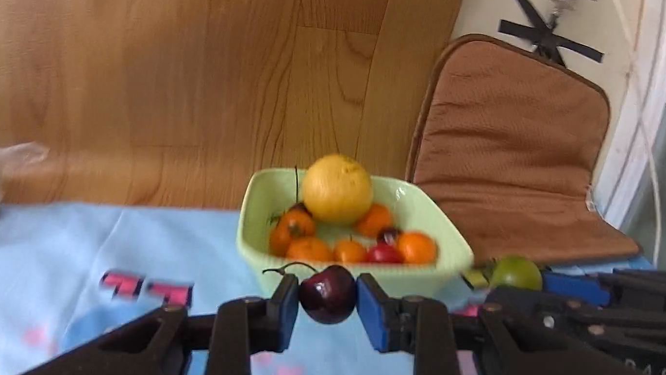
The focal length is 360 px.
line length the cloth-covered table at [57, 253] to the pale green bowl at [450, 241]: 35.0 centimetres.
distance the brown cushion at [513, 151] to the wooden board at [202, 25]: 42.6 centimetres.
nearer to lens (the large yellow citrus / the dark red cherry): The dark red cherry.
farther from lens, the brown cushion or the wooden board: The brown cushion.
